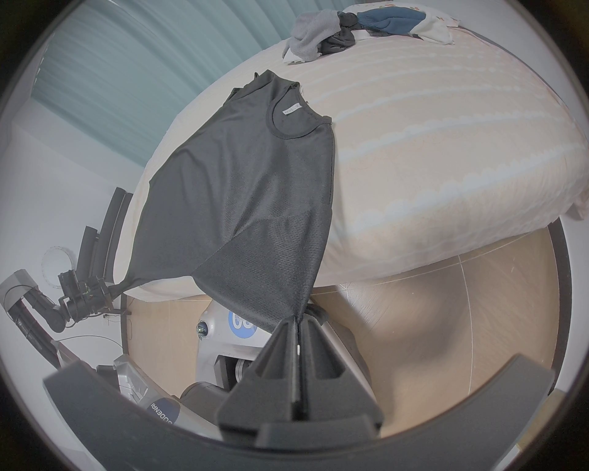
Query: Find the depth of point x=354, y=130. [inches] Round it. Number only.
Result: 6
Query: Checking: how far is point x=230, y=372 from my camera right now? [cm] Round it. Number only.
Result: 36
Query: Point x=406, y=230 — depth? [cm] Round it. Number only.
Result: 13
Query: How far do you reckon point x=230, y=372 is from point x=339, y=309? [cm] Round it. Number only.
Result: 39
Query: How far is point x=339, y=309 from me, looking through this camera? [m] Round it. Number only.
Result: 0.49
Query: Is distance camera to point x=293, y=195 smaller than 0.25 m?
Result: Yes.
